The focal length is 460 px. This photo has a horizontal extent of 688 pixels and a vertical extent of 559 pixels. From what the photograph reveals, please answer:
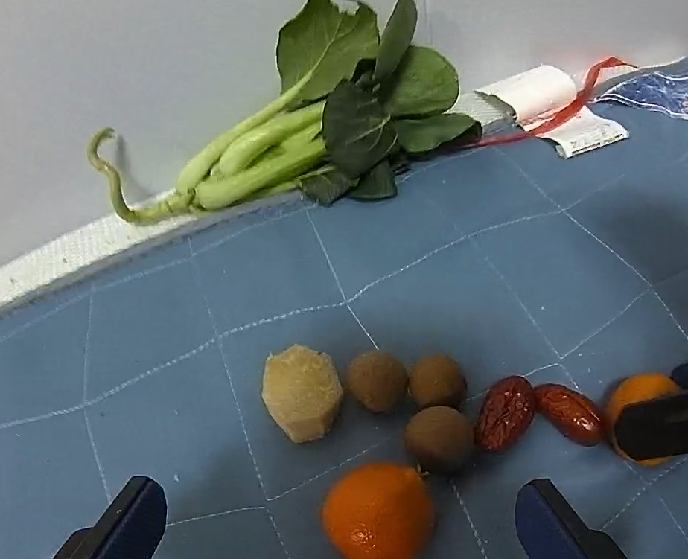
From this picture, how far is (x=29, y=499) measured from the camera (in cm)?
14.2

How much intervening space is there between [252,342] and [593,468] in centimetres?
14.3

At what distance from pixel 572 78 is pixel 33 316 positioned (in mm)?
419

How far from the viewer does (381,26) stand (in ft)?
0.851

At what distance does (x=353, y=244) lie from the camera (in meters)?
0.223

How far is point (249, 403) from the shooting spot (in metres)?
0.169

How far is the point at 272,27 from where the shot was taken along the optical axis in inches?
9.60

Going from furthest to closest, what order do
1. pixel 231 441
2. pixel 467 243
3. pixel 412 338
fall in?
pixel 467 243 → pixel 412 338 → pixel 231 441

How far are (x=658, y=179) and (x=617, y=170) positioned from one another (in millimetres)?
29

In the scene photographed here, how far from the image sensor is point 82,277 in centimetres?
23.3

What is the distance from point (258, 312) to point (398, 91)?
0.150m

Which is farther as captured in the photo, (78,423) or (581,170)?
(581,170)

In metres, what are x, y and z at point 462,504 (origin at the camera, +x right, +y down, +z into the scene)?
(0.040, 0.073, 0.135)

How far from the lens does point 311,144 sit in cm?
24.4

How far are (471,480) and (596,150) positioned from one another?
0.227m

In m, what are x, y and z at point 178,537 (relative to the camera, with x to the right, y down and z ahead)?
(-0.058, 0.088, 0.133)

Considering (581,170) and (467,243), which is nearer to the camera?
(467,243)

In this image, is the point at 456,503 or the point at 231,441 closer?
the point at 456,503

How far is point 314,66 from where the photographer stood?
0.837ft

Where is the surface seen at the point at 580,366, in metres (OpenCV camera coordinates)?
(0.093, 0.031, 0.160)

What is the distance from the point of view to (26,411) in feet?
0.565

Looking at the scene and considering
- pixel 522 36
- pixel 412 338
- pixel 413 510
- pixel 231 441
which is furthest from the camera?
pixel 522 36

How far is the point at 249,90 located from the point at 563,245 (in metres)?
0.200
